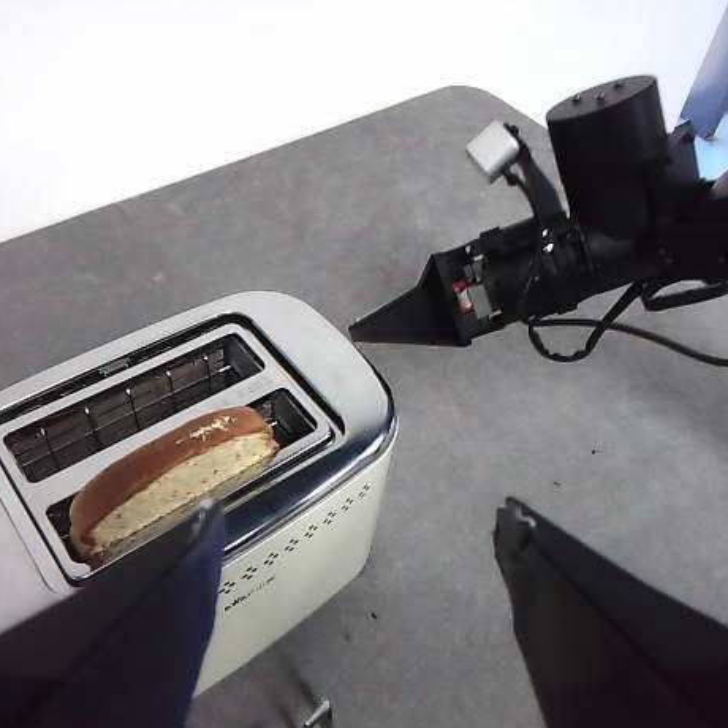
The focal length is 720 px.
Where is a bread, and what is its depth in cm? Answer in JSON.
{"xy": [149, 489], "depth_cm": 31.4}
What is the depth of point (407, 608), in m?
0.527
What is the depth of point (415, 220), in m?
0.831
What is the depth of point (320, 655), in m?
0.499
